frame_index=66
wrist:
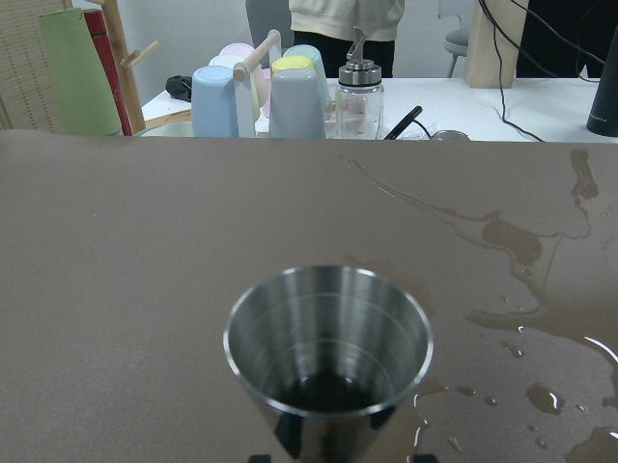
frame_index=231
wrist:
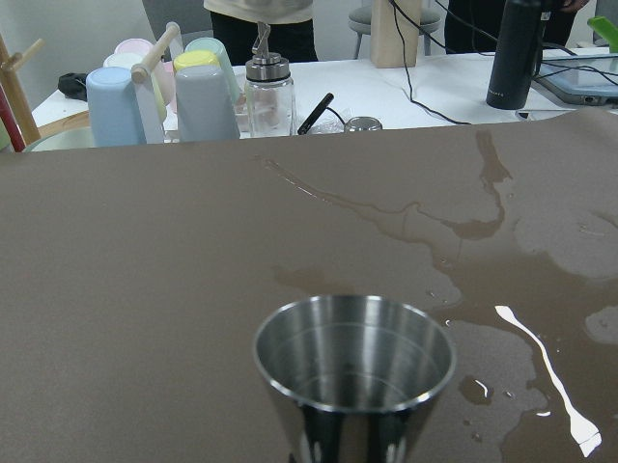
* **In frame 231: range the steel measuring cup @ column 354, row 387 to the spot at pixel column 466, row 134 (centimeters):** 37.1
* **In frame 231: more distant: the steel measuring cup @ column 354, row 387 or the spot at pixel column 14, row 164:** spot at pixel column 14, row 164
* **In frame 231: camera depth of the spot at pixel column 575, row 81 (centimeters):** 85.1
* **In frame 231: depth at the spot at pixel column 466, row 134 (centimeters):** 49.2
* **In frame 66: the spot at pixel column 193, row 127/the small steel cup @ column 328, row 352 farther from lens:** spot at pixel column 193, row 127
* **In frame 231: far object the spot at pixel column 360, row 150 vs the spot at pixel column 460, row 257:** spot at pixel column 360, row 150
